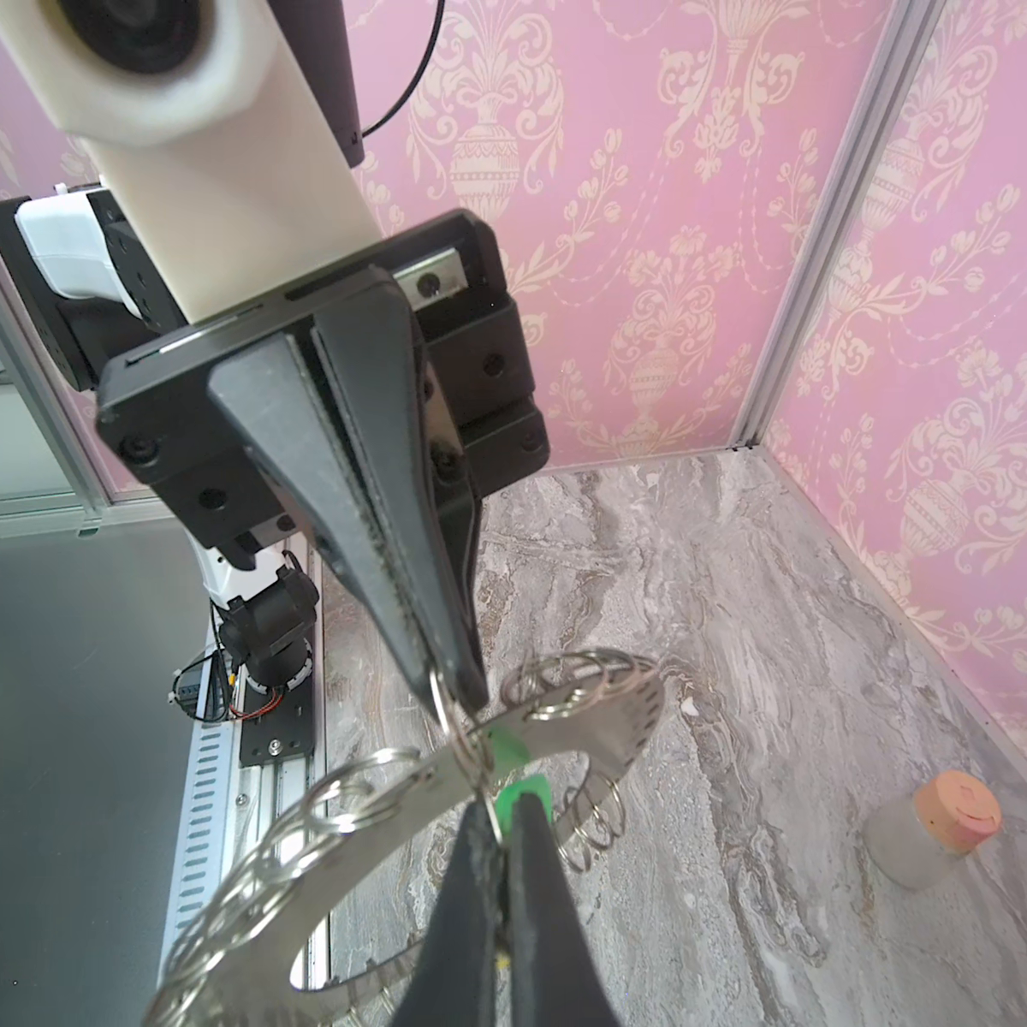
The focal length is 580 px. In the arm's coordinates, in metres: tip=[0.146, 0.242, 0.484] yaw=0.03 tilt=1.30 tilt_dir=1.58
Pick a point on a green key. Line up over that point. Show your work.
Green key: at (525, 798)
Spot straight below the gripper: below the picture
Gap right in the picture ~ 0.004 m
Gap up in the picture ~ 0.002 m
Picture right, in the arm's axes = (cos(yaw), sin(yaw)) = (cos(0.03), sin(0.03)) = (1.000, 0.030)
Picture up, in the arm's axes = (-sin(yaw), cos(yaw)) = (-0.030, 1.000)
Move = gap right * picture right + gap up * picture up = 0.004 * (1.000, 0.030) + 0.002 * (-0.030, 1.000) = (0.004, 0.002) m
Target = tip + move = (0.146, 0.242) + (0.004, 0.002) = (0.150, 0.244) m
Length of the move = sqrt(0.004**2 + 0.002**2) = 0.004 m
Already lined up (within 0.02 m)? 0.004 < 0.02, so yes
